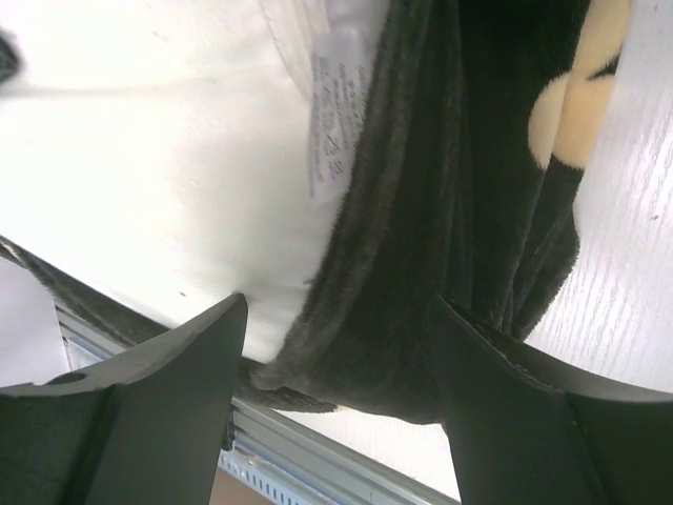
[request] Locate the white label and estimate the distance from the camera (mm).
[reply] (337, 104), 123 mm
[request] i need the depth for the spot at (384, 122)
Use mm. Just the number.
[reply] 132
